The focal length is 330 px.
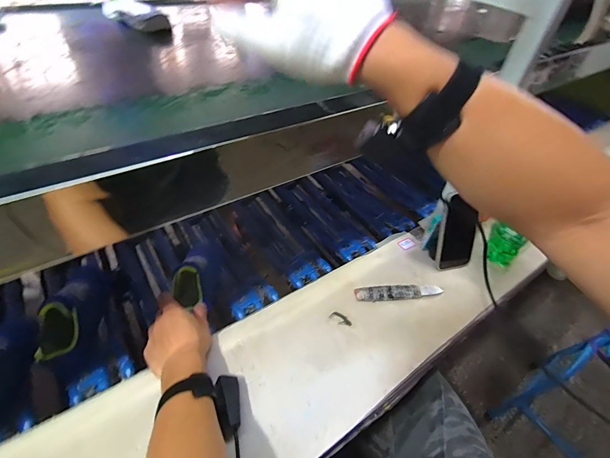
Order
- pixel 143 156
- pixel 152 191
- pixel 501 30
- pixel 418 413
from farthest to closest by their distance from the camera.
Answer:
pixel 152 191, pixel 418 413, pixel 501 30, pixel 143 156

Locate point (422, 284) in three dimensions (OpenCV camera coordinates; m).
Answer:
(0.225, 0.106, 0.626)

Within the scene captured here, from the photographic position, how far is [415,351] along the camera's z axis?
21.39 inches

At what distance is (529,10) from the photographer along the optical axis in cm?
41.9

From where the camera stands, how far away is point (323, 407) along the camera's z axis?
1.563ft

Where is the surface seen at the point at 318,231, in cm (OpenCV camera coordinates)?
(3.7, 0.7, 89.6)

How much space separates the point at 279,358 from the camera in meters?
0.52

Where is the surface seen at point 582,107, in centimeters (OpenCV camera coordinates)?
(113.9, -49.8, 134.8)

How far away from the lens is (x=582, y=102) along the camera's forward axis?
1.34 meters

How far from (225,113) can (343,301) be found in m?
0.37

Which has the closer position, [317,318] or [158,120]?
[158,120]

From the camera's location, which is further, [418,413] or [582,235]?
[418,413]

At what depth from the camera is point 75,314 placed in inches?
21.23

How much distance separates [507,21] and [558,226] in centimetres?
34.8

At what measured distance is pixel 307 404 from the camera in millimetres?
477

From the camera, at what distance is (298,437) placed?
17.61 inches

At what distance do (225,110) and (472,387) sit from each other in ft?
4.22

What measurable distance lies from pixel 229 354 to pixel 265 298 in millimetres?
170

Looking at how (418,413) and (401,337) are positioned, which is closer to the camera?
(401,337)

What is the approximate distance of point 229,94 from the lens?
1.574 ft

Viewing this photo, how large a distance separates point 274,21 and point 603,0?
1.925ft

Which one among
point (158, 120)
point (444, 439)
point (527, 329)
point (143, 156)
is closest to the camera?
point (143, 156)

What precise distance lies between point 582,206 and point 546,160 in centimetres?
4.5
